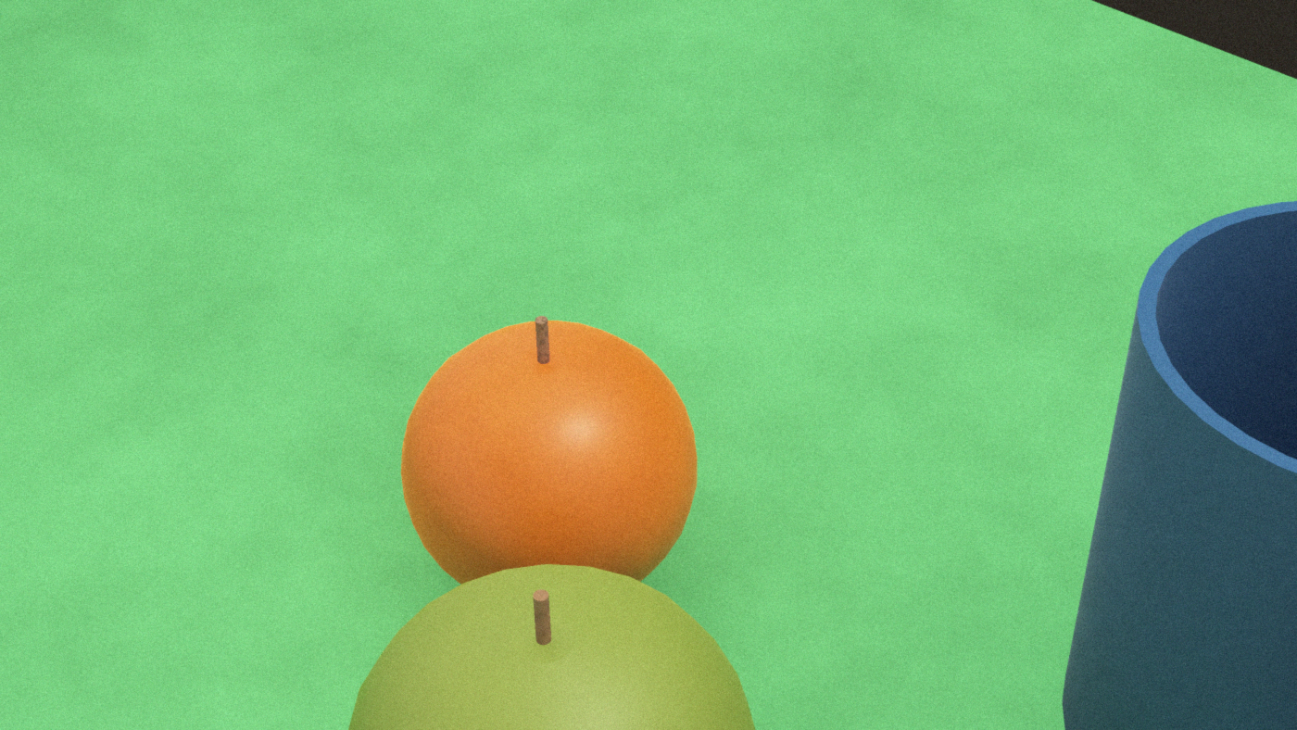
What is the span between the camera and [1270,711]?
1.038 ft

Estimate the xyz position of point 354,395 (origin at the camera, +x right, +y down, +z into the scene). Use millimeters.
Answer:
(-71, 7, 455)

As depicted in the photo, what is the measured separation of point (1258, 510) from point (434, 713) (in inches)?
5.23

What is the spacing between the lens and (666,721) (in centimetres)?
30.0

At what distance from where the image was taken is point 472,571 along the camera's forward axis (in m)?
0.375

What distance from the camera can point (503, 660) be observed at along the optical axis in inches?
11.92

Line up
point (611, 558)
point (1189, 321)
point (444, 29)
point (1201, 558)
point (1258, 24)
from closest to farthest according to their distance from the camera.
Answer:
point (1201, 558) < point (1189, 321) < point (611, 558) < point (444, 29) < point (1258, 24)

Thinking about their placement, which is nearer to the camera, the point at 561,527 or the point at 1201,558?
the point at 1201,558

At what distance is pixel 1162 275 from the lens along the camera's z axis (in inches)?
12.82

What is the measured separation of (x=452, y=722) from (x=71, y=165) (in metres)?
0.293

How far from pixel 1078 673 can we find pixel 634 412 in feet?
0.324

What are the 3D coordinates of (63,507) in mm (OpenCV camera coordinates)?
(-131, 32, 426)

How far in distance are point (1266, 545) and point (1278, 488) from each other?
1.2 cm

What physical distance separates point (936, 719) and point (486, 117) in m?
0.249

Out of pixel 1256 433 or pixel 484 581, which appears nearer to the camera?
pixel 484 581

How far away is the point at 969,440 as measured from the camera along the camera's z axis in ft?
1.445

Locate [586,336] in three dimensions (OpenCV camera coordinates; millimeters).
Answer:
(-12, -6, 384)

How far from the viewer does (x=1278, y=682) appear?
12.28 inches

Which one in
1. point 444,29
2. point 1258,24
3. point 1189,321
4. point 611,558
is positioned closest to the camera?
point 1189,321

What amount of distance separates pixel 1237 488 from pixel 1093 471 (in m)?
0.136

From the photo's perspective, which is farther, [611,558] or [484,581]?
[611,558]

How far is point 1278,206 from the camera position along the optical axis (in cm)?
34.1

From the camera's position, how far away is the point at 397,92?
563 mm
